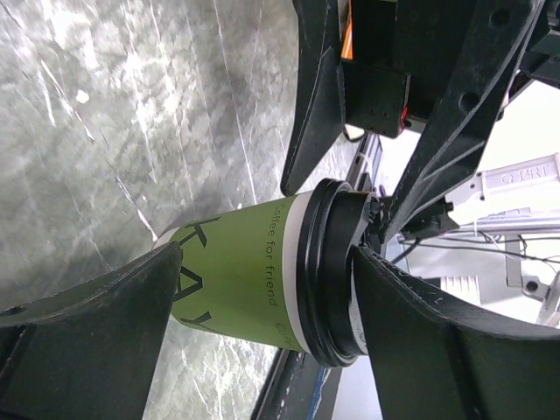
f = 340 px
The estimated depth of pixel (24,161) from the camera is 0.15 meters.
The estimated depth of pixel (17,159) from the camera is 0.14 meters.
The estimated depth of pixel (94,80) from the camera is 0.18 meters.
